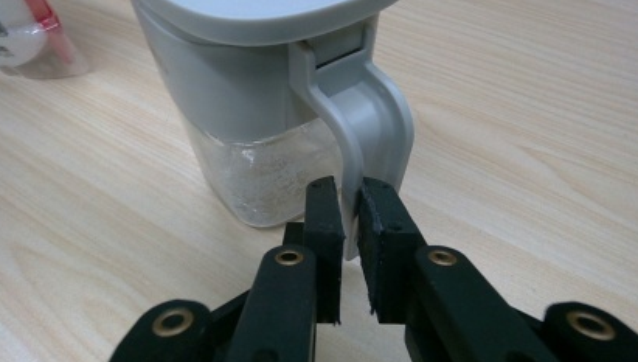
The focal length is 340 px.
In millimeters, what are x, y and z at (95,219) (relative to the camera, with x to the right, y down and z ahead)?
(-113, 20, 169)

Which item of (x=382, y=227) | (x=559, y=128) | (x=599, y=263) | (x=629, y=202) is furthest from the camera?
(x=559, y=128)

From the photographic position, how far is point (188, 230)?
16.7 centimetres

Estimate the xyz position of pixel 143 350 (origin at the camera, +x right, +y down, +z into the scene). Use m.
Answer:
(-0.027, 0.026, 0.052)

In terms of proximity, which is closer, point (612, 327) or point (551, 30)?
point (612, 327)

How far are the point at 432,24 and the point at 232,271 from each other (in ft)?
0.82

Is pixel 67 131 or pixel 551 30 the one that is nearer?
pixel 67 131

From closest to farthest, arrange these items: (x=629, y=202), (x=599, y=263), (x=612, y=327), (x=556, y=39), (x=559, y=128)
(x=612, y=327) → (x=599, y=263) → (x=629, y=202) → (x=559, y=128) → (x=556, y=39)

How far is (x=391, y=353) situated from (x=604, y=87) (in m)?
0.25

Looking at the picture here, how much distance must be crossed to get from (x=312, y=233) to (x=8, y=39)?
9.13 inches

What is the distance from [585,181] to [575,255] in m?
0.05

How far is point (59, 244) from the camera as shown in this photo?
161 mm

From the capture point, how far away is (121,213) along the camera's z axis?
0.17 m

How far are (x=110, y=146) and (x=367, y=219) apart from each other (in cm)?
17.3

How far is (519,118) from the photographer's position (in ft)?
0.72

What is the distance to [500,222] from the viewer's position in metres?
0.18

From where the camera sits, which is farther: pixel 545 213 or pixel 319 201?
pixel 545 213

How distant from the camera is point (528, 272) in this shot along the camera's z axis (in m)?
0.16

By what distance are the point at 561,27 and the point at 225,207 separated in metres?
0.31

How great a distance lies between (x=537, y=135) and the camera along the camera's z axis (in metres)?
0.21

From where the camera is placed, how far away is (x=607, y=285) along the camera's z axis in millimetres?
160

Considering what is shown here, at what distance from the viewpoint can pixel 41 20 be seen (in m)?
0.20

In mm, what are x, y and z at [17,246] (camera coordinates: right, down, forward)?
(-144, 31, 159)
